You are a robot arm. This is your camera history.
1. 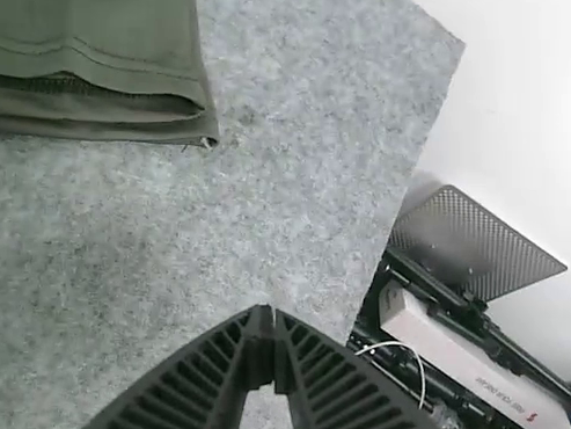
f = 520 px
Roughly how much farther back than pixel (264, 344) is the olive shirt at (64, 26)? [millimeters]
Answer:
Approx. 87 mm.
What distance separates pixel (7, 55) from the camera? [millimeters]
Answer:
Approx. 192 mm.
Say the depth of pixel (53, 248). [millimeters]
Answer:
Approx. 197 mm.
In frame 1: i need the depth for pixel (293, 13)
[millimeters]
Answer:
Approx. 297 mm.
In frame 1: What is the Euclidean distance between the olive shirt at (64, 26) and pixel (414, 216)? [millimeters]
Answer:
Approx. 555 mm.
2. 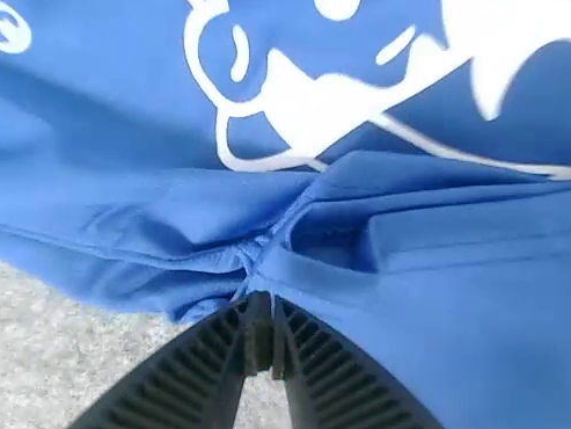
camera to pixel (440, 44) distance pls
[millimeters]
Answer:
Approx. 130 mm.
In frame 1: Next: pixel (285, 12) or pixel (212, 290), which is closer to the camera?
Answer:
Pixel (212, 290).
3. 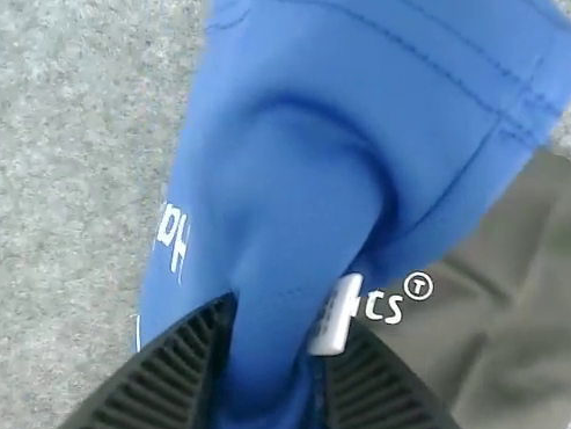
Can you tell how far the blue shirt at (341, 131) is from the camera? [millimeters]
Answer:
Approx. 100 mm.
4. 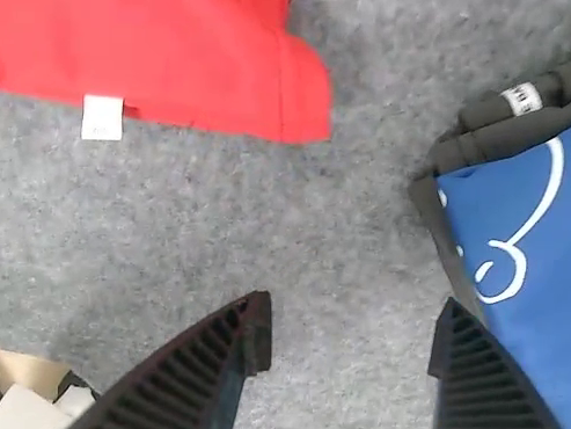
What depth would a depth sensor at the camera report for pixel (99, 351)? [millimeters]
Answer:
Approx. 251 mm.
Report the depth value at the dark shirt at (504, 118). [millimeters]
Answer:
Approx. 201 mm.
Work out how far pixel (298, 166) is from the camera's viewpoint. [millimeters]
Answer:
Approx. 219 mm.
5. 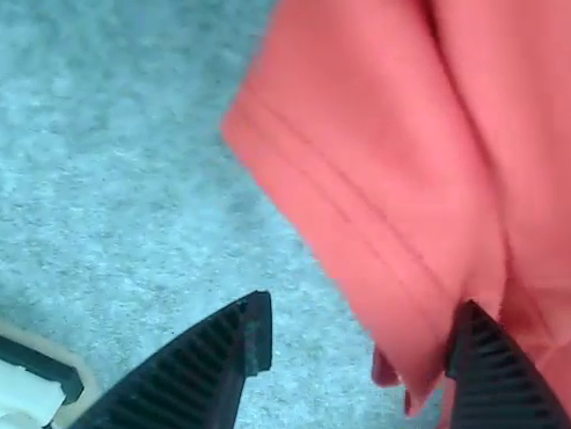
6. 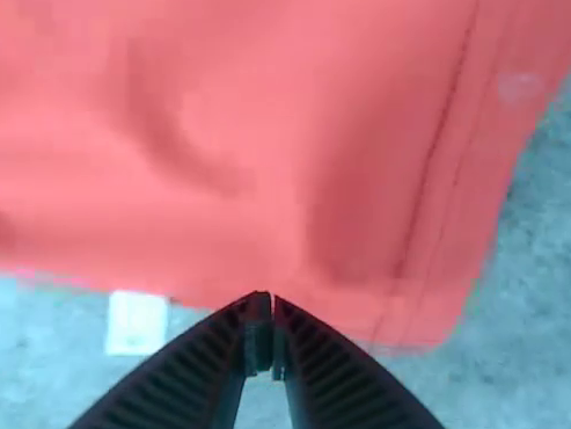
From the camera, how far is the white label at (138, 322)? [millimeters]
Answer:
Approx. 169 mm.
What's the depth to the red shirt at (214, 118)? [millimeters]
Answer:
Approx. 127 mm.
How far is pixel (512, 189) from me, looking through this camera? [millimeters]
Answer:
Approx. 125 mm.
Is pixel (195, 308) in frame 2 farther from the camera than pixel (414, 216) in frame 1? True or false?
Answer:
False.
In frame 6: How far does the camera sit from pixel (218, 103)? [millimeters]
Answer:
Approx. 125 mm.
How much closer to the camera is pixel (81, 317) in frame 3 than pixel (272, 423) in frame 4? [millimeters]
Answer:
45 mm.
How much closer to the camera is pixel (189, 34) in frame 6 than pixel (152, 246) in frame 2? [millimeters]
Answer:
25 mm.
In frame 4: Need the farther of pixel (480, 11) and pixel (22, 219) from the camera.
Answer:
Pixel (22, 219).
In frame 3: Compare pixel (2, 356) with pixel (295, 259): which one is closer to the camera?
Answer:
Pixel (295, 259).
